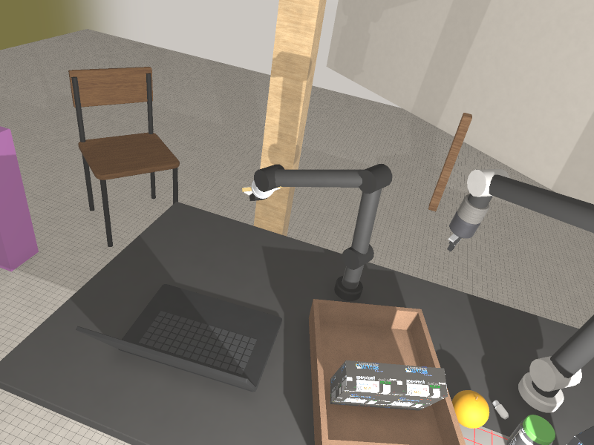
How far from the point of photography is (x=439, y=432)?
1.02 meters

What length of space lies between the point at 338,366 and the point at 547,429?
1.529ft

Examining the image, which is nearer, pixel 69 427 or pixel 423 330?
pixel 423 330

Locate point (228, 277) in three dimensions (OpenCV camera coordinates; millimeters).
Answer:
(-203, 161, 1340)

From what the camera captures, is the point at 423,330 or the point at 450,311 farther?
the point at 450,311

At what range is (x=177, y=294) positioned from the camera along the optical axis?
1.24 m

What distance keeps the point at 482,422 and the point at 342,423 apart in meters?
0.31

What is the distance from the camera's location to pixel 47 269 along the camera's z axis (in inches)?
91.04

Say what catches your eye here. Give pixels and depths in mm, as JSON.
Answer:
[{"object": "plug", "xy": [500, 409], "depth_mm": 1081}, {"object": "jar", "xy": [532, 432], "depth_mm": 948}, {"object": "box", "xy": [387, 386], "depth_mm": 923}]

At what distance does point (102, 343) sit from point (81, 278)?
1.36 m

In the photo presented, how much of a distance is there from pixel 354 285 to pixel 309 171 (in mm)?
370

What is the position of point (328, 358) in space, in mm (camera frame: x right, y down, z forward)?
(80, 344, 1145)

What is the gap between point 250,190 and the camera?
1401mm

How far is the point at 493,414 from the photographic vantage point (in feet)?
3.56

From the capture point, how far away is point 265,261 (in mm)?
1422

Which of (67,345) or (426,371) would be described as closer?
(426,371)

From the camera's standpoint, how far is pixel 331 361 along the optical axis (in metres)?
1.14

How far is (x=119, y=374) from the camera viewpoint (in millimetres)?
1026
